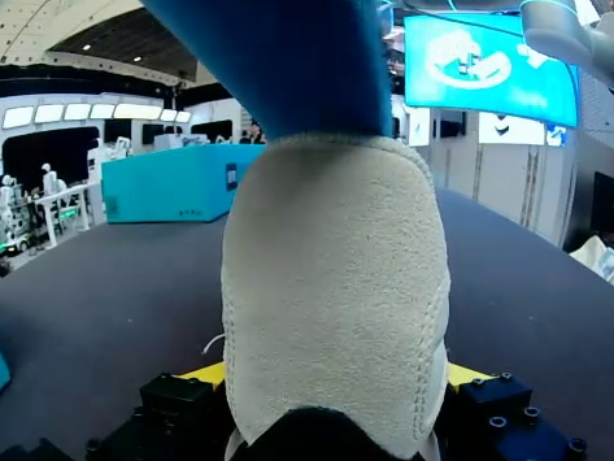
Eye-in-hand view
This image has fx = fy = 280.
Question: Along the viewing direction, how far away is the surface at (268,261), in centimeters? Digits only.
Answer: 6.3

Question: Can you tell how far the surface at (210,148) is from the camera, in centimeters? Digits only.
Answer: 45.8

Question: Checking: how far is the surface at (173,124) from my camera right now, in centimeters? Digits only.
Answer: 597.7

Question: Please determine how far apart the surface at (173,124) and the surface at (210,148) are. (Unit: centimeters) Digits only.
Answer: 688.9

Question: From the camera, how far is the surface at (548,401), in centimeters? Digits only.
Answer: 8.9

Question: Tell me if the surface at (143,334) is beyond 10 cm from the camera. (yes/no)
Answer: Yes

